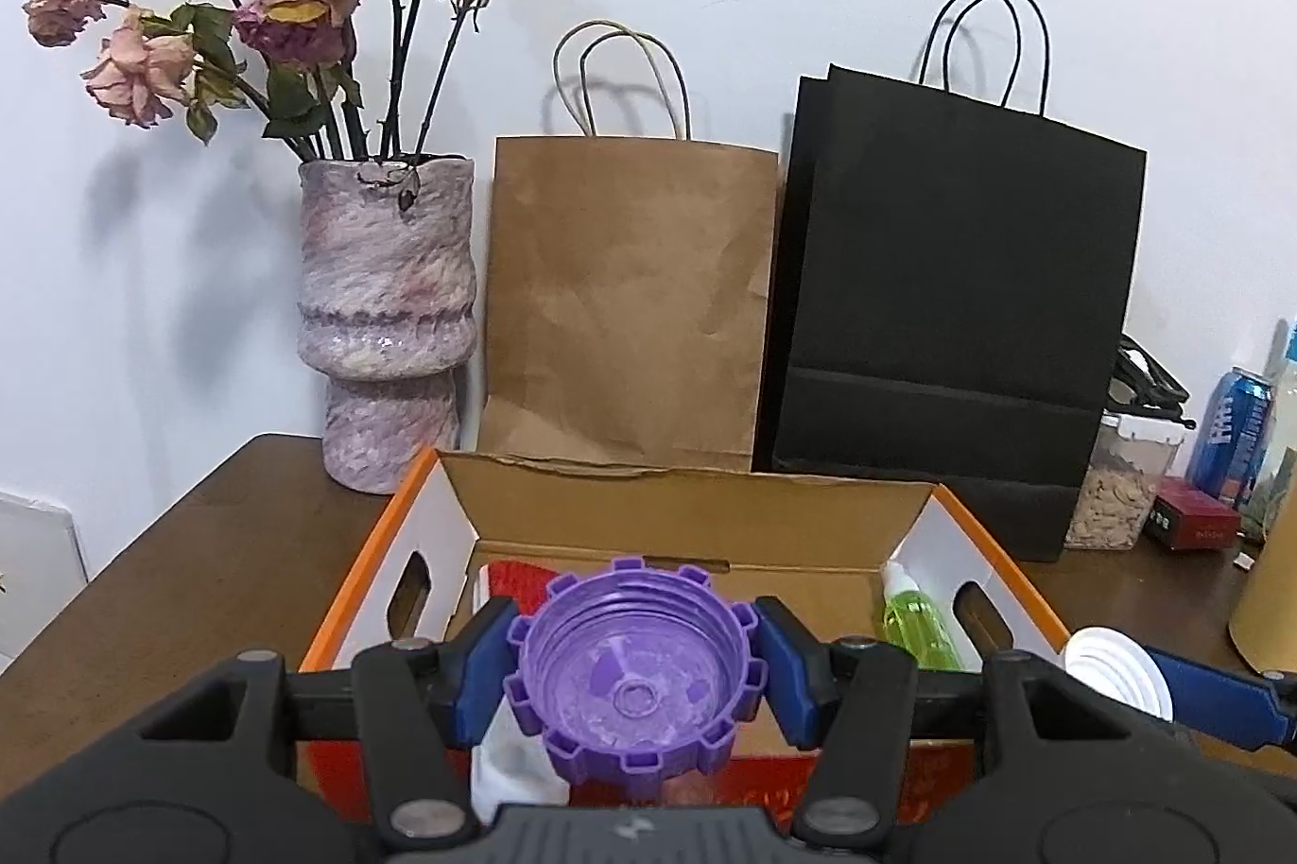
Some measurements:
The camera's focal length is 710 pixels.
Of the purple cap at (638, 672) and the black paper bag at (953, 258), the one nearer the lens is the purple cap.
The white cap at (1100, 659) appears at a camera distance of 6.1 in.
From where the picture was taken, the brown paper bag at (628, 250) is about 19.1 in away.
